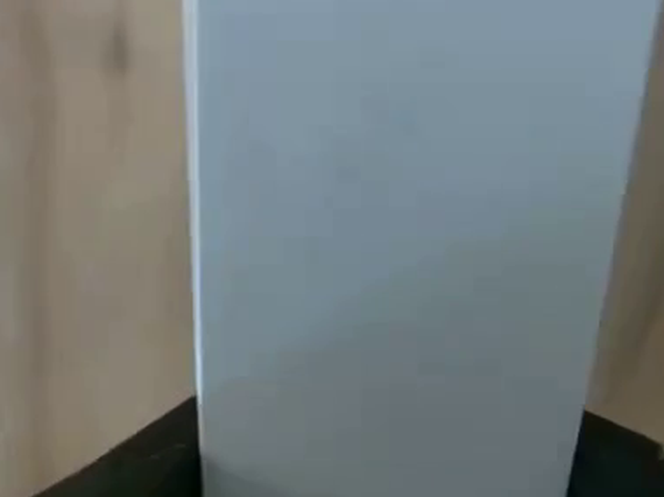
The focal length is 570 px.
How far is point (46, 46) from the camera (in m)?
0.119
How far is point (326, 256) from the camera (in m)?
0.065
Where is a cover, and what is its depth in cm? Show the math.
Pixel: (410, 247)
Endpoints: (195, 299), (603, 299)
Span in pixels = 603 - 195 = 408 px
True span: about 4.8 cm
Depth = focal length * true span / span in pixels = 570 * 4.8 / 408 = 6.7 cm
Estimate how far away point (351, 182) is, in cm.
6.3
